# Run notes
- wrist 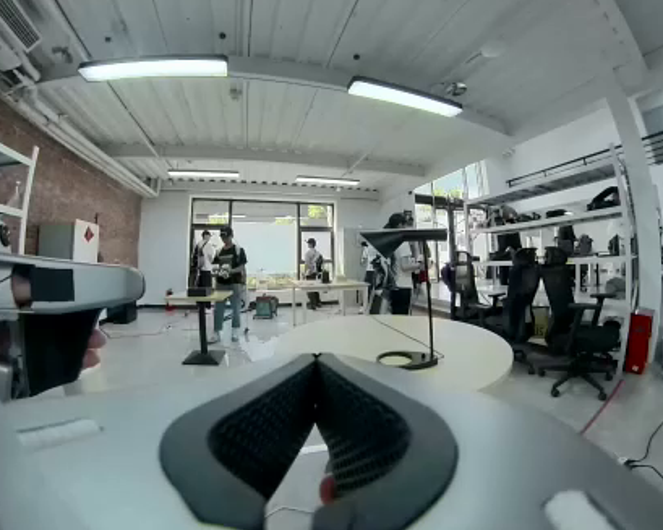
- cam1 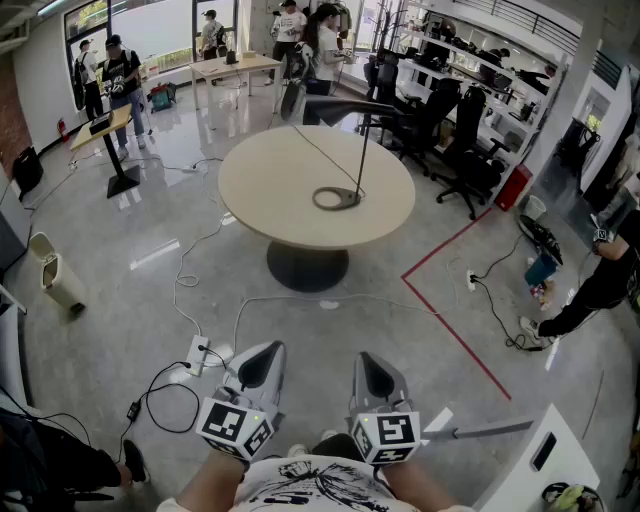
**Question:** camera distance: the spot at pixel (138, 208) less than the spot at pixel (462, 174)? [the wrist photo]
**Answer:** Yes

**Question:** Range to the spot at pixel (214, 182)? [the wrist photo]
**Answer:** Relative to the camera, the spot at pixel (214, 182) sits at a depth of 3.9 m.

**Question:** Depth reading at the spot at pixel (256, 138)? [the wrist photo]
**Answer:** The estimated depth of the spot at pixel (256, 138) from the camera is 2.7 m.

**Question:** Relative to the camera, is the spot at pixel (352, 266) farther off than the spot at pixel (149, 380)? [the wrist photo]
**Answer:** Yes

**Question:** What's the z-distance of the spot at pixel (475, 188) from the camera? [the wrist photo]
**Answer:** The camera is separated from the spot at pixel (475, 188) by 5.0 m.

